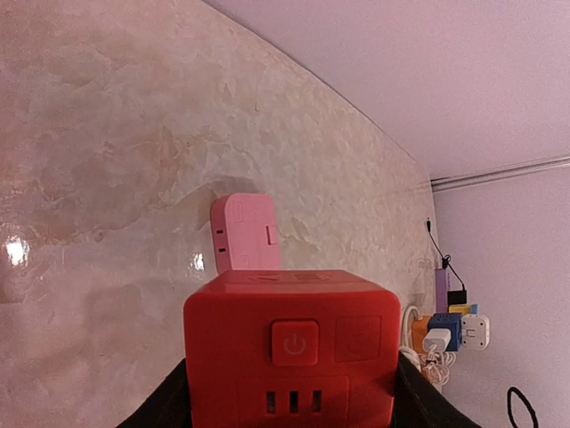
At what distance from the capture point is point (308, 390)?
75mm

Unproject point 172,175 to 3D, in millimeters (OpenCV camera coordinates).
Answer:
(-75, -26, 198)

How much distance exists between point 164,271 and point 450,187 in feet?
2.991

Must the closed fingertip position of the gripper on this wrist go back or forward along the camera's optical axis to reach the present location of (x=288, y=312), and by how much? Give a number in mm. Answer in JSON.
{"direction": "back", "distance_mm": 18}

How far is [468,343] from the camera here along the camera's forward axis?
0.482m

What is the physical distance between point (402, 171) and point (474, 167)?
0.333 metres

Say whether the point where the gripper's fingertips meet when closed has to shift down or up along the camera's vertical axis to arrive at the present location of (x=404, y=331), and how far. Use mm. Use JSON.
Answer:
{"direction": "down", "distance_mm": 149}

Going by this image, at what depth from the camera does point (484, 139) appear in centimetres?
57.8

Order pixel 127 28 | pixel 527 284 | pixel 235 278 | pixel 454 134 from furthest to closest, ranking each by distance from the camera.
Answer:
pixel 527 284, pixel 454 134, pixel 127 28, pixel 235 278

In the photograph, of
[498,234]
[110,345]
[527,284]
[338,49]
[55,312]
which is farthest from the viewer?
[498,234]

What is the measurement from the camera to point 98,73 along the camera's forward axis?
0.523 ft

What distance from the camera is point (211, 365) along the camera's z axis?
0.246 feet

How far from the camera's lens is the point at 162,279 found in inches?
7.15

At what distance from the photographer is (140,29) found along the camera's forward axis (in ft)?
0.607

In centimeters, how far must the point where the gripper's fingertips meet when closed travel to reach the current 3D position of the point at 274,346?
2.7

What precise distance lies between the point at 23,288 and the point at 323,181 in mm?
301

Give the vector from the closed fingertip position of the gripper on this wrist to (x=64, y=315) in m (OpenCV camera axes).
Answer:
(-0.116, 0.001, 0.035)

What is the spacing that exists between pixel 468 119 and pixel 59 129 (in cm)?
60.0

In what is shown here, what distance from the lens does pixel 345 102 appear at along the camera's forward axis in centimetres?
43.7

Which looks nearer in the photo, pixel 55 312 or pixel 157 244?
pixel 55 312

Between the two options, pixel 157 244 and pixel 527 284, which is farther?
pixel 527 284

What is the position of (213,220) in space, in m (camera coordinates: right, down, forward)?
(-0.051, 0.004, 0.217)

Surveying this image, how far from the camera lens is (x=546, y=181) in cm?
68.8

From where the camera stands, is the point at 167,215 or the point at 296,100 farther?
the point at 296,100

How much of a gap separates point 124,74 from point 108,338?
16.3 centimetres

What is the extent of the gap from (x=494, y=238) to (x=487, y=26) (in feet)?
2.293

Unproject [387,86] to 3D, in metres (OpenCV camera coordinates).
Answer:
(0.145, -0.182, 0.409)
